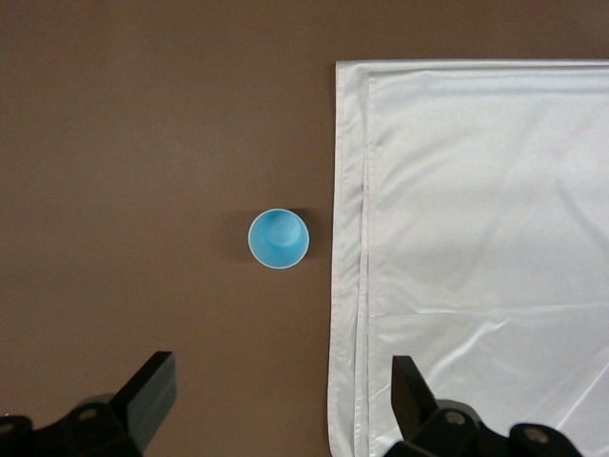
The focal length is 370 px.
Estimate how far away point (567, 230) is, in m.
0.54
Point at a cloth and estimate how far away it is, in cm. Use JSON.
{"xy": [470, 245], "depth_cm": 54.7}
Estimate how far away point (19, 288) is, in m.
0.56
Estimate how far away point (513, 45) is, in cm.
50.5
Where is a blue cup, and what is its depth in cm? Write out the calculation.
Location: (278, 238)
Endpoints: (248, 238), (308, 238)
Apparent size = 308 - 248 = 60 px
Physical size ≈ 8.4 cm
Distance = focal length × physical size / apparent size = 370 × 8.4 / 60 = 51.8 cm
